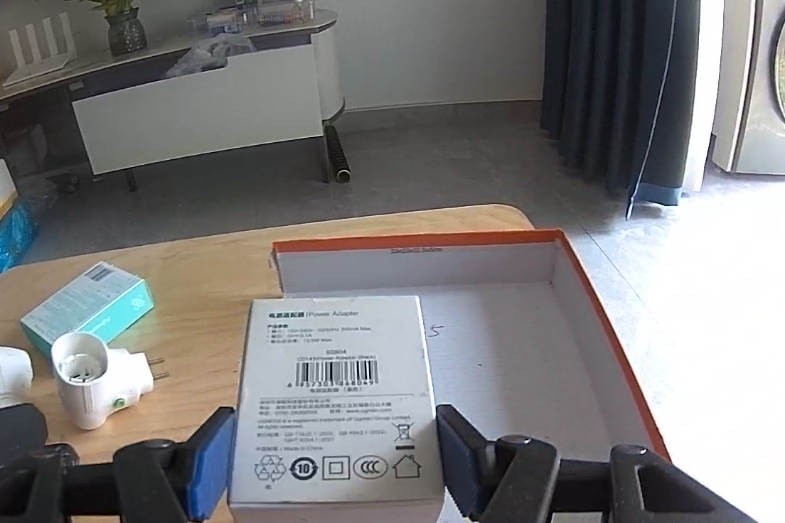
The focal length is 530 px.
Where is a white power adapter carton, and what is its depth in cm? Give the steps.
Position in the image: (335, 430)
Edges: (237, 417), (434, 413)
Size in pixels = √((434 - 237)² + (417 - 413)²) = 197 px
Actual size ≈ 5.0 cm
Distance = focal length × actual size / size in pixels = 530 × 5.0 / 197 = 13.5 cm
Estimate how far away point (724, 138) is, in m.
1.26
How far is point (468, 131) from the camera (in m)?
1.63
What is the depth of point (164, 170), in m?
1.60
